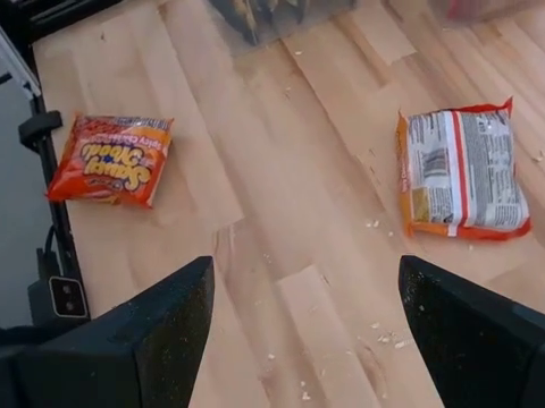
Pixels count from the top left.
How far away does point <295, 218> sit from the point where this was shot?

about 0.402 meters

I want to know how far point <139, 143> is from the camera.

about 0.419 meters

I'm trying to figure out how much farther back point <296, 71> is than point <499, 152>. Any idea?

about 0.121 meters

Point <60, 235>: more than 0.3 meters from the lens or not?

yes

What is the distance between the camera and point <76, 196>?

about 0.429 meters

